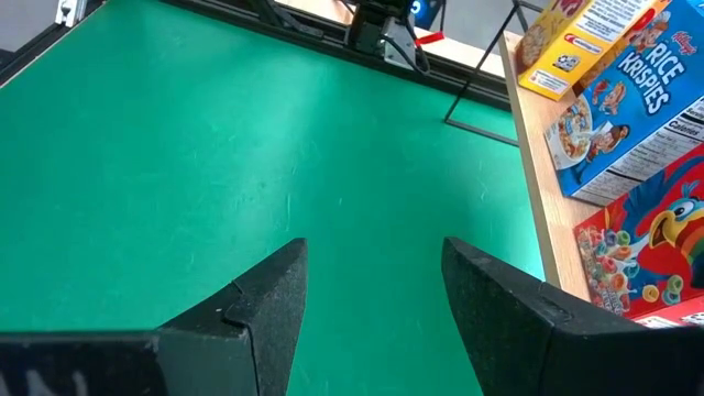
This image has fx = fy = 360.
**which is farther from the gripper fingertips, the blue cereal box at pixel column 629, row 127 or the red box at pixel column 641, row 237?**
the blue cereal box

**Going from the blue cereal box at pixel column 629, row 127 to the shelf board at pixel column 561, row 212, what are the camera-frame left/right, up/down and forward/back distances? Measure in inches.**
left: 1 inch / down: 2 inches / forward: 1 inch

